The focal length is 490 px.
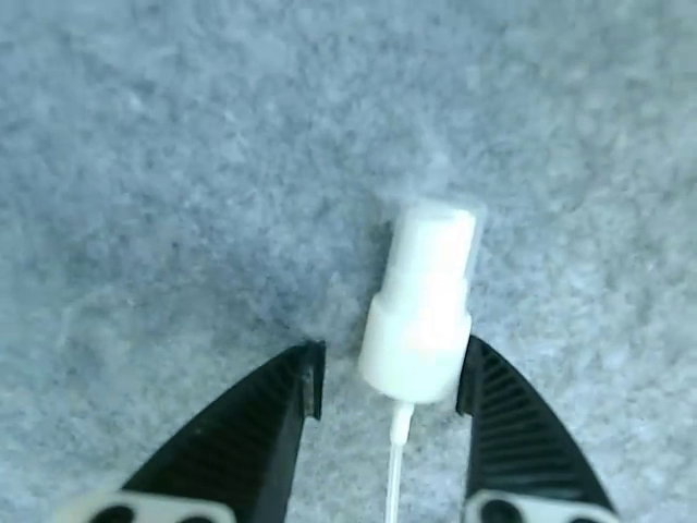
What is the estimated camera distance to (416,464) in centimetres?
13.2

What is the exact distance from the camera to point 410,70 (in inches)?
3.80

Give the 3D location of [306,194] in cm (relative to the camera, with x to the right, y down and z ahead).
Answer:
(-1.2, -1.5, 10.6)

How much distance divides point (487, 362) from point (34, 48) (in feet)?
0.372

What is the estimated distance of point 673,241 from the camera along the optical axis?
10.9cm

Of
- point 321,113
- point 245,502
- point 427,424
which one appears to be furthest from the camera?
point 427,424

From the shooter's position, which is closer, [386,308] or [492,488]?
[492,488]

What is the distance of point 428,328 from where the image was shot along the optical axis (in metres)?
0.104

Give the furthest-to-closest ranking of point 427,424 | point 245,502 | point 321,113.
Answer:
point 427,424, point 321,113, point 245,502

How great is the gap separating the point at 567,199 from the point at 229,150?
0.239 ft

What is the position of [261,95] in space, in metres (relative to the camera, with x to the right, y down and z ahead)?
(-0.020, -0.033, 0.098)

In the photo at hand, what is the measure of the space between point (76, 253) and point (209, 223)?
31 mm

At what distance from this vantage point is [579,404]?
12.5cm

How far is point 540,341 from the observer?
0.119 metres

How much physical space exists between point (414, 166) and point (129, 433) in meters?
0.100

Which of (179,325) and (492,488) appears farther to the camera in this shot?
(179,325)

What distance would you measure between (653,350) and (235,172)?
0.350ft

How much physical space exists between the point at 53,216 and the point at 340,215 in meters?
0.062

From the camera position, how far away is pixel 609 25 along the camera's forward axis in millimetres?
94

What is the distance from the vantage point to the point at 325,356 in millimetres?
120

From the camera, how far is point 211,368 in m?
0.121

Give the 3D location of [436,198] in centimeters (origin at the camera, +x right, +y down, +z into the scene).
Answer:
(1.6, -1.4, 10.6)
